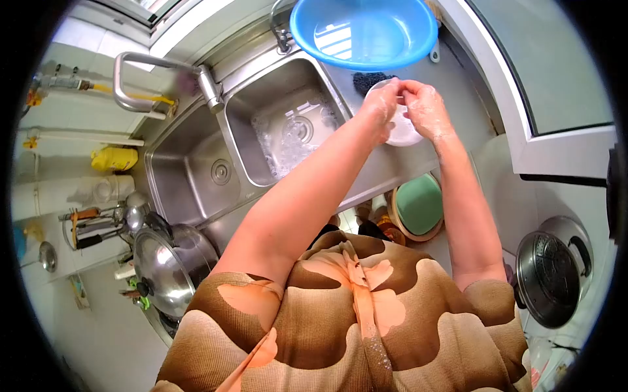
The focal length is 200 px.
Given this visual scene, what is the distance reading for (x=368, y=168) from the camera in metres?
0.516

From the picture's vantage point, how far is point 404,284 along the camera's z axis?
203 mm

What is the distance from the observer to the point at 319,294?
185 millimetres

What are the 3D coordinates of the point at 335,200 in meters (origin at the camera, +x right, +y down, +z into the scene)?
(0.020, 0.007, 0.239)

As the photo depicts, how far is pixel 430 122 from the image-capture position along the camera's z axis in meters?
0.235

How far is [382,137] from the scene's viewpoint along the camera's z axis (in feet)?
0.889

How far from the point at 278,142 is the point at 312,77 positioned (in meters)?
0.256

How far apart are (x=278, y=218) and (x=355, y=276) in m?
0.119

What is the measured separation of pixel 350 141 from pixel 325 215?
9.3cm

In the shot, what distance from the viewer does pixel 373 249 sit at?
297 millimetres

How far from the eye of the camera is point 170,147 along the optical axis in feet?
2.886

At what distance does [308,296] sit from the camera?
18.1cm

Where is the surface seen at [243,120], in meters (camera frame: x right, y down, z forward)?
(-0.246, -0.242, 0.592)

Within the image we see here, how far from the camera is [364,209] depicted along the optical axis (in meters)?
1.215

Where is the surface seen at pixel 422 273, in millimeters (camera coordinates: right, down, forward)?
(129, 98, 212)
